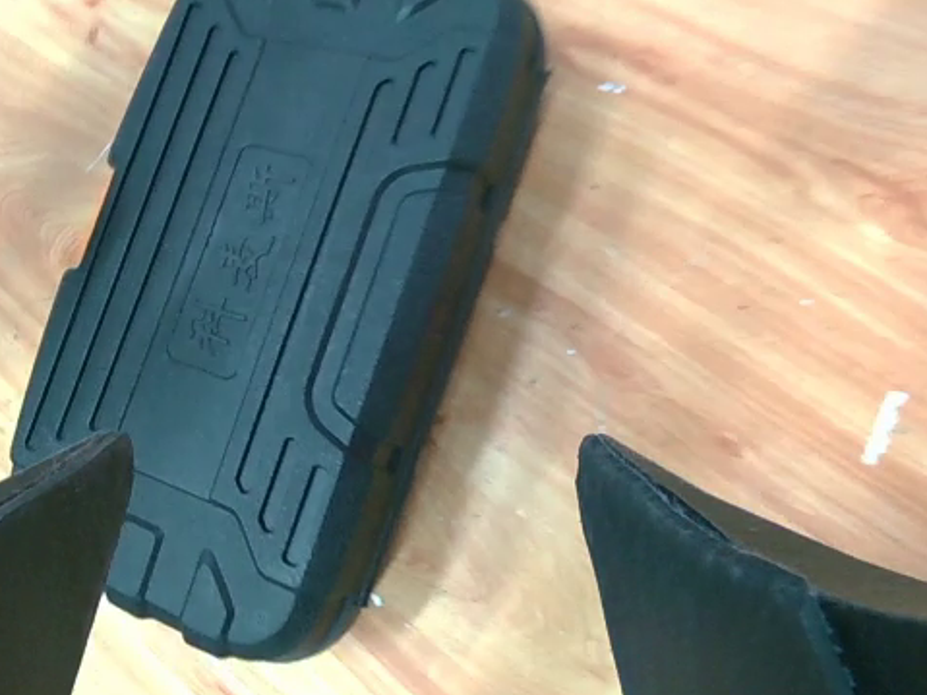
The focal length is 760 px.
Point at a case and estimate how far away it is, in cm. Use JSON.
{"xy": [262, 310], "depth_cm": 24.8}
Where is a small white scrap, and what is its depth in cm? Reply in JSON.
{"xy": [889, 409], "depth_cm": 24.7}
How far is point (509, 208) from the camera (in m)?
0.298
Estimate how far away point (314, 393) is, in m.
0.239
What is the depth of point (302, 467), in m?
0.234
